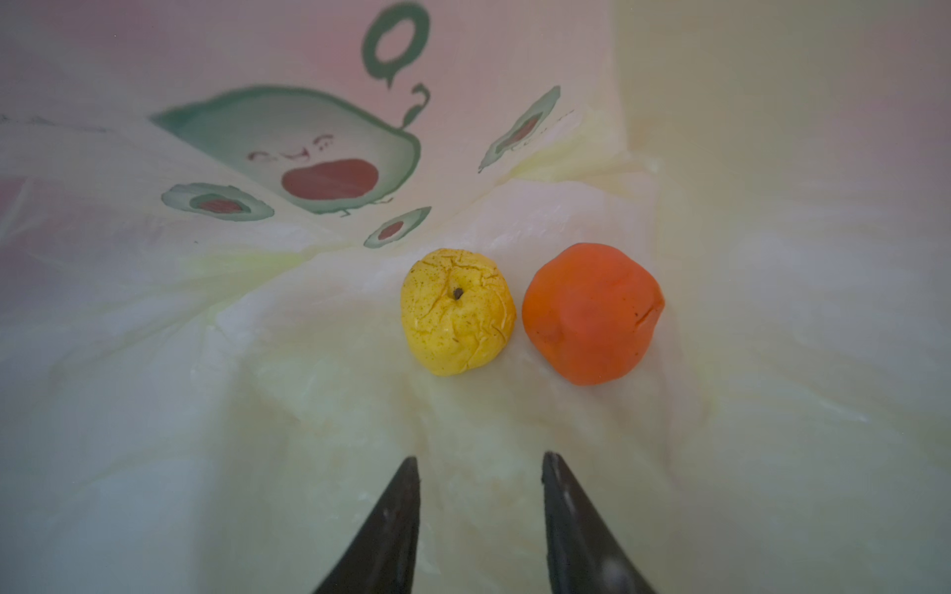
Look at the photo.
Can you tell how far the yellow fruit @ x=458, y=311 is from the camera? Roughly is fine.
About 18 centimeters from the camera.
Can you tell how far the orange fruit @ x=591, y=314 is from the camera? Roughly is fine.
About 17 centimeters from the camera.
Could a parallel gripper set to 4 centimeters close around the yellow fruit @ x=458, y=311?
no
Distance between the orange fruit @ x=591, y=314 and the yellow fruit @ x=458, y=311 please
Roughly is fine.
My estimate is 7 centimeters.
